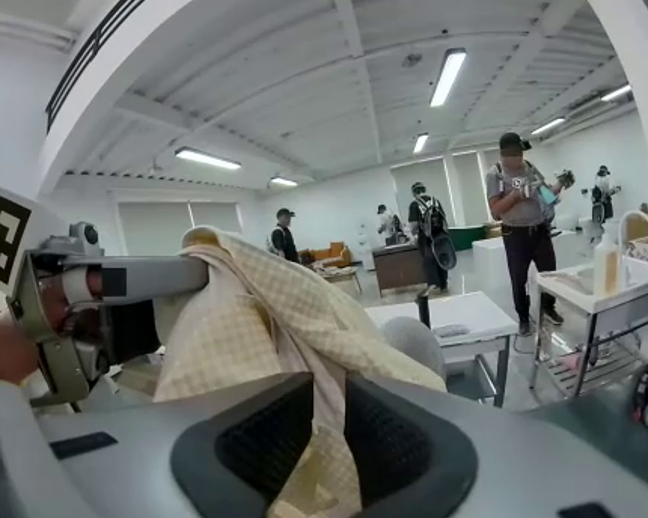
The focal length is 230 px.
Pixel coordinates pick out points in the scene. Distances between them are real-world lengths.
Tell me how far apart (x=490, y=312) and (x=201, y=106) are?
3.01m

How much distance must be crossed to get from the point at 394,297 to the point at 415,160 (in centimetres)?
334.1

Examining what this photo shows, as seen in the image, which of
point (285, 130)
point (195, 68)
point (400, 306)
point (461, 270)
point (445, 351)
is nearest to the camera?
point (445, 351)

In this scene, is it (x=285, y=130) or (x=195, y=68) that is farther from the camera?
(x=285, y=130)

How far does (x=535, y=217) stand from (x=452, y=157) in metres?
4.06

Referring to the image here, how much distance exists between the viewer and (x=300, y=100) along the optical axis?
2.48 meters

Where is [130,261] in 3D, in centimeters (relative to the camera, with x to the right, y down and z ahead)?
(-13.0, 0.1, 12.7)

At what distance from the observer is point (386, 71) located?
6.929 feet

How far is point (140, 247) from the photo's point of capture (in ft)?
10.70

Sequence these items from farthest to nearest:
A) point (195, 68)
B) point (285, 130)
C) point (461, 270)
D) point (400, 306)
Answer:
1. point (461, 270)
2. point (285, 130)
3. point (195, 68)
4. point (400, 306)

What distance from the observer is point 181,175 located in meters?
3.77

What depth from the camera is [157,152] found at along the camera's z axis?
2.67m

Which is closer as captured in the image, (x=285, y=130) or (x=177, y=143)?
(x=177, y=143)

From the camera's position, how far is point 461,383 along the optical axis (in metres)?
0.90

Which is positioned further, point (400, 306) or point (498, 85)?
point (498, 85)

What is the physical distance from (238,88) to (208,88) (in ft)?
0.99

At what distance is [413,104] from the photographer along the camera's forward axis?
2987 millimetres

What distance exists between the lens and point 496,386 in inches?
30.23

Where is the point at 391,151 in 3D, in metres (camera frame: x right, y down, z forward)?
(1.489, -2.422, 4.713)

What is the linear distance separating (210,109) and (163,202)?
8.051 feet

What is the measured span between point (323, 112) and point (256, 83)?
1185 millimetres

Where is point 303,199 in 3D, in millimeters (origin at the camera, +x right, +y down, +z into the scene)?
(-487, -1417, 5316)

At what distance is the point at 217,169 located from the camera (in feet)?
13.30
